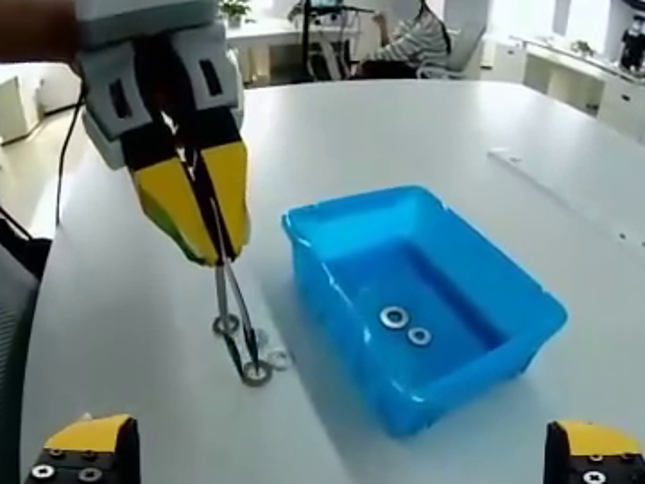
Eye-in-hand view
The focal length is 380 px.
I'd like the distance from the camera to the spot at (x=189, y=461). Report lengths in centimetres. No need to be exact.
17 centimetres

Report the point-to-point distance between the spot at (x=332, y=140) and the loose washers seen at (x=257, y=371). Report lengths in centimetres. No need to be exact.
37 centimetres

Who's farther from the camera here, the spot at (x=509, y=25) or the loose washers seen at (x=257, y=371)?
The spot at (x=509, y=25)

The spot at (x=332, y=140) or the spot at (x=258, y=45), which one's closer?
The spot at (x=332, y=140)

Is it the spot at (x=257, y=189) or the spot at (x=233, y=479) that's farther from the camera?
The spot at (x=257, y=189)

Depth to the spot at (x=396, y=112), please. Report lengths in centimetres. No need to be exact.
64 centimetres

